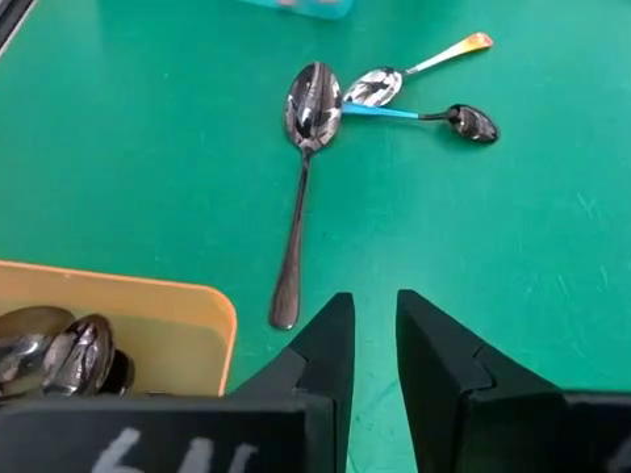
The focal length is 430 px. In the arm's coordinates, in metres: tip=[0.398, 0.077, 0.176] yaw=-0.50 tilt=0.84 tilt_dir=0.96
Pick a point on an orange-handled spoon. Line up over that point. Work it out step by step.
Orange-handled spoon: at (372, 87)
Where the gripper would land: (309, 397)
Gap right in the picture ≈ 0.044 m
Gap up in the picture ≈ 0.243 m
Picture right, in the arm's axes = (cos(yaw), sin(yaw)) = (cos(-0.50), sin(-0.50)) = (0.878, -0.479)
Picture up, in the arm's axes = (-sin(yaw), cos(yaw)) = (0.479, 0.878)
Move = gap right · picture right + gap up · picture up = 0.044 · (0.878, -0.479) + 0.243 · (0.479, 0.878) = (0.155, 0.192) m
New position = tip + move = (0.398, 0.077) + (0.155, 0.192) = (0.553, 0.269) m
Length of the move = √(0.155² + 0.192²) = 0.247 m
Lined up before moving (within 0.02 m)? 0.247 ≥ 0.02, so no
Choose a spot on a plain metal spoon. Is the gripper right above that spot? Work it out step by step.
Plain metal spoon: at (312, 101)
Where the gripper would land: (309, 397)
Gap right in the picture ≈ -0.008 m
Gap up in the picture ≈ 0.202 m
Picture right, in the arm's axes = (cos(yaw), sin(yaw)) = (cos(-0.50), sin(-0.50)) = (0.878, -0.479)
Picture up, in the arm's axes = (-sin(yaw), cos(yaw)) = (0.479, 0.878)
Move = gap right · picture right + gap up · picture up = -0.008 · (0.878, -0.479) + 0.202 · (0.479, 0.878) = (0.090, 0.181) m
New position = tip + move = (0.398, 0.077) + (0.090, 0.181) = (0.488, 0.258) m
Length of the move = √(0.090² + 0.181²) = 0.202 m
Lined up (within 0.02 m)? 0.202 ≥ 0.02, so no
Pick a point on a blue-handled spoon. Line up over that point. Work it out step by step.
Blue-handled spoon: at (469, 125)
Where the gripper would land: (309, 397)
Gap right in the picture ≈ 0.126 m
Gap up in the picture ≈ 0.215 m
Picture right, in the arm's axes = (cos(yaw), sin(yaw)) = (cos(-0.50), sin(-0.50)) = (0.878, -0.479)
Picture up, in the arm's axes = (-sin(yaw), cos(yaw)) = (0.479, 0.878)
Move = gap right · picture right + gap up · picture up = 0.126 · (0.878, -0.479) + 0.215 · (0.479, 0.878) = (0.214, 0.128) m
New position = tip + move = (0.398, 0.077) + (0.214, 0.128) = (0.612, 0.205) m
Length of the move = √(0.214² + 0.128²) = 0.249 m
Lined up before moving (within 0.02 m)? 0.249 ≥ 0.02, so no
